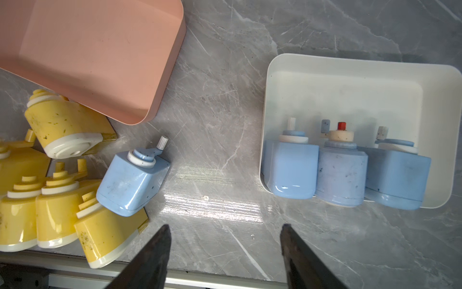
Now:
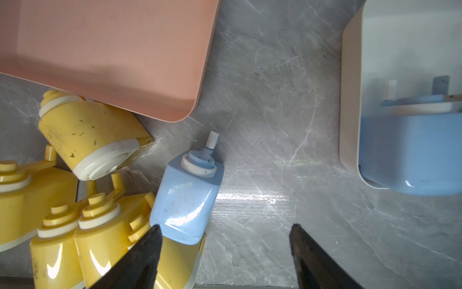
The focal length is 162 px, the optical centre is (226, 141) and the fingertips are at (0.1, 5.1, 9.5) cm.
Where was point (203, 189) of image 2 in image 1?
[138, 175]
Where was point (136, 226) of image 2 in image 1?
[86, 198]
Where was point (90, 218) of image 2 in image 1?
[51, 186]
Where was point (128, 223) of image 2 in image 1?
[81, 196]
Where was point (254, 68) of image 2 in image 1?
[201, 93]
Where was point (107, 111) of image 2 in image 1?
[81, 109]
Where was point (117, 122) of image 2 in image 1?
[87, 119]
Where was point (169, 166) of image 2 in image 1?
[116, 155]
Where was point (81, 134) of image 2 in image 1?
[55, 123]
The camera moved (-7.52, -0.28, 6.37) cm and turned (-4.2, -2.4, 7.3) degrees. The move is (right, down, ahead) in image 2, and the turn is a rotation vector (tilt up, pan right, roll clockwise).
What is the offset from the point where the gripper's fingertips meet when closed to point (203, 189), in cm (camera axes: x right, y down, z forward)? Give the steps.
Same point in image 1: (138, 175)
Lens distortion: small
With the camera's turn undone = (138, 175) rotated by (4.2, 2.4, -7.3) degrees = (152, 172)
Disparity in x = 152 − 203 = -51 px
Pixels from centre = 152 − 226 = -74 px
Depth = (focal length × move right − pixels from centre × move ahead) ÷ disparity = (162 × (-7.52) − (-74) × 6.37) ÷ (-51) = (-1218.24 − (-471.38)) ÷ (-51) = -746.86 ÷ (-51) = 14.6 cm
Right of the camera ≈ -2.1 cm
Down from the camera ≈ 4.1 cm
From the fingertips = (right, down, depth) − fingertips = (-2.1, 4.1, 14.6) − (0.1, 5.1, 9.5) = (-2.2, -1.0, 5.1) cm
Is that point where the fingertips would close? no
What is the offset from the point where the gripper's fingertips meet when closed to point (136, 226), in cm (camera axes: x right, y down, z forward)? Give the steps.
Same point in image 1: (86, 198)
Lens distortion: small
With the camera's turn undone = (86, 198) rotated by (4.2, 2.4, -7.3) degrees = (108, 199)
Disparity in x = 108 − 136 = -28 px
Pixels from centre = 108 − 226 = -118 px
Depth = (focal length × move right − pixels from centre × move ahead) ÷ disparity = (162 × (-7.52) − (-118) × 6.37) ÷ (-28) = (-1218.24 − (-751.66)) ÷ (-28) = -466.58 ÷ (-28) = 16.7 cm
Right of the camera ≈ -9.3 cm
Down from the camera ≈ 8.2 cm
From the fingertips = (right, down, depth) − fingertips = (-9.3, 8.2, 16.7) − (0.1, 5.1, 9.5) = (-9.4, 3.1, 7.2) cm
Is that point where the fingertips would close? no
